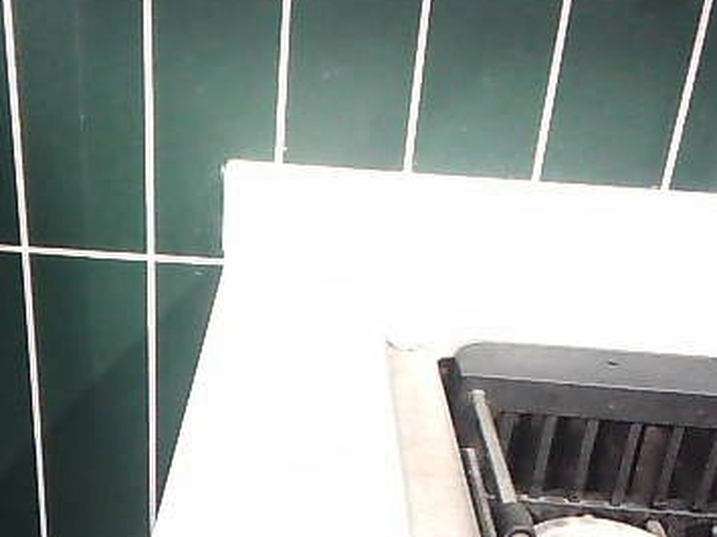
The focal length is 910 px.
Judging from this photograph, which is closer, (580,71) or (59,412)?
(580,71)

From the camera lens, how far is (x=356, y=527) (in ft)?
1.022

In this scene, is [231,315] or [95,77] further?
[95,77]

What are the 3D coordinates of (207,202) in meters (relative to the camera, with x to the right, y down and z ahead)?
(-0.092, -0.040, 0.559)

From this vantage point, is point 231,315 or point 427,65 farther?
point 427,65

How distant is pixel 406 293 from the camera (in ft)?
1.762

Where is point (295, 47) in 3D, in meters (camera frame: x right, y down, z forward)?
(-0.036, -0.125, 0.530)

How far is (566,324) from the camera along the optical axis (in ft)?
1.691

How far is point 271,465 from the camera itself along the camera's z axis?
1.132ft

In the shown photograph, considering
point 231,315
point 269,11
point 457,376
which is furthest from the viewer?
point 269,11

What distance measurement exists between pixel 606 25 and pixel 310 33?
6.47 inches

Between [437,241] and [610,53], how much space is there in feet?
0.467

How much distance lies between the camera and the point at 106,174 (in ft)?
1.804

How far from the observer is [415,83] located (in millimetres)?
540

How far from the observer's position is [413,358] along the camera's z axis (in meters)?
0.439

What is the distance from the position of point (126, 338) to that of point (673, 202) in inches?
13.71

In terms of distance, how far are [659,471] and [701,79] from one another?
231 mm

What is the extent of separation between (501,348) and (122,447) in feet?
0.966

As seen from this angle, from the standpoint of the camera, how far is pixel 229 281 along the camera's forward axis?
52.6 centimetres

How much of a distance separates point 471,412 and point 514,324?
10.4 cm

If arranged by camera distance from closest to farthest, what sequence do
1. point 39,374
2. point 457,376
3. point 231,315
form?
point 457,376
point 231,315
point 39,374

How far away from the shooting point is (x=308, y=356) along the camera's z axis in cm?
44.0

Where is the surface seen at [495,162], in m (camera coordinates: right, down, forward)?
(0.081, -0.063, 0.559)
